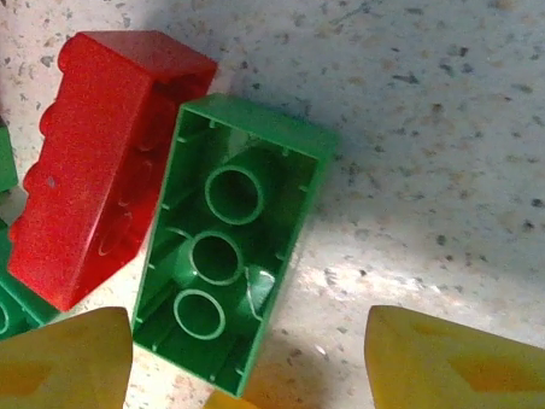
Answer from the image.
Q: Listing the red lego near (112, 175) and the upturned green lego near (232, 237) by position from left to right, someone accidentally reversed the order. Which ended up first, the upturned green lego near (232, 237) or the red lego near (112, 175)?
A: the upturned green lego
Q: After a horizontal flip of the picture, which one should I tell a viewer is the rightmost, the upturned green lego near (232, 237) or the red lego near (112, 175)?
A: the red lego
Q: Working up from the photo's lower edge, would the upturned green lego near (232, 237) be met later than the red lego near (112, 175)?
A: no
